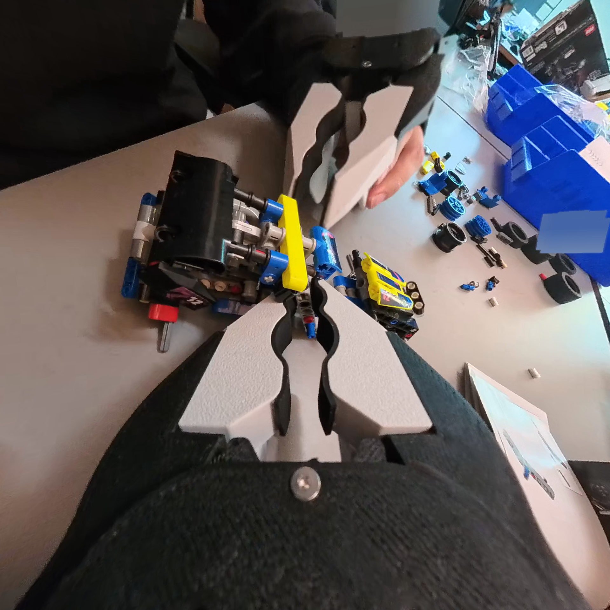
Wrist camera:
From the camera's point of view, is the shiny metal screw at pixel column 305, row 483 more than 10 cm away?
No.

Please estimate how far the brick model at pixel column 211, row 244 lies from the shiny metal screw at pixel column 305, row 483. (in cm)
8.4 cm.

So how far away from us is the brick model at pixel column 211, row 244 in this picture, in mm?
98 mm.

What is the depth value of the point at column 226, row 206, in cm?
11.0 cm.

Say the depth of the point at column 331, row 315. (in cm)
10.3 cm.

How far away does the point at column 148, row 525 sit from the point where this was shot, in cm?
4.4 cm.

